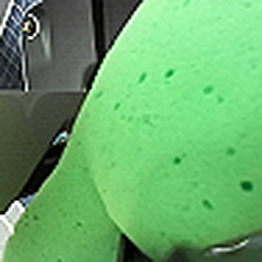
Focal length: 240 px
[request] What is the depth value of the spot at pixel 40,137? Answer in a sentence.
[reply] The spot at pixel 40,137 lies at roughly 165 millimeters from the camera.
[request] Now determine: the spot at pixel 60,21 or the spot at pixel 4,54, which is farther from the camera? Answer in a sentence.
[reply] Of the spot at pixel 60,21 and the spot at pixel 4,54, the more remote from the camera is the spot at pixel 4,54.
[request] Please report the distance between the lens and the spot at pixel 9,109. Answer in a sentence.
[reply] As far as I can tell, the spot at pixel 9,109 is 144 millimeters from the camera.
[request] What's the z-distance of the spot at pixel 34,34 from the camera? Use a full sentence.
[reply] The camera's distance to the spot at pixel 34,34 comes out to 562 millimeters.
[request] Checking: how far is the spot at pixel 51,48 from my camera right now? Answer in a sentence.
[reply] Looking through the camera, the spot at pixel 51,48 is about 552 millimeters away.
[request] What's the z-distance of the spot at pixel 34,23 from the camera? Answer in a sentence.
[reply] The spot at pixel 34,23 appears at a camera distance of 554 millimeters.
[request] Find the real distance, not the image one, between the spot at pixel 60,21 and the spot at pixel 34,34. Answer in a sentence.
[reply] Taking depth into account, the spot at pixel 60,21 and the spot at pixel 34,34 are 77 millimeters apart.
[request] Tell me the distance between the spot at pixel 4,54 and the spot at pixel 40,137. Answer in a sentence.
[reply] The spot at pixel 4,54 and the spot at pixel 40,137 sit about 938 millimeters from each other.
